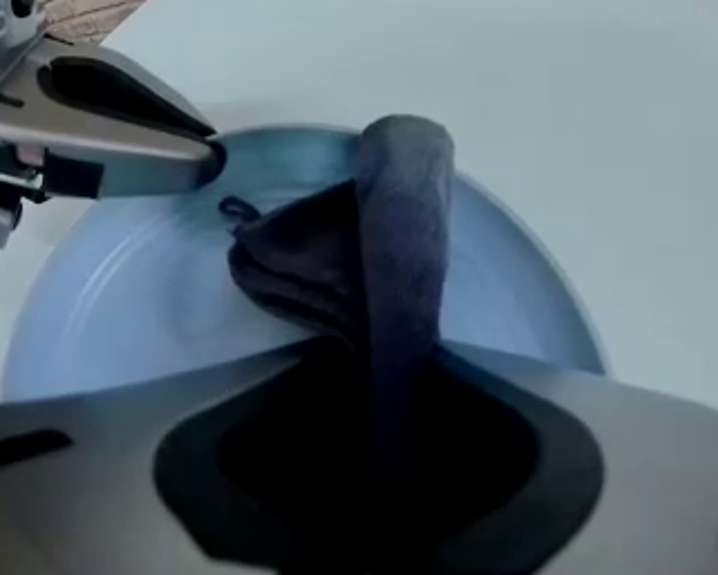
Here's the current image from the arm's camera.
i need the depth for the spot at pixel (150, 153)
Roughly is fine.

12 centimetres

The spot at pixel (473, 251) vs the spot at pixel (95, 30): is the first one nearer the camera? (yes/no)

yes

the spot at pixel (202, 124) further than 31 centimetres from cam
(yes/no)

no

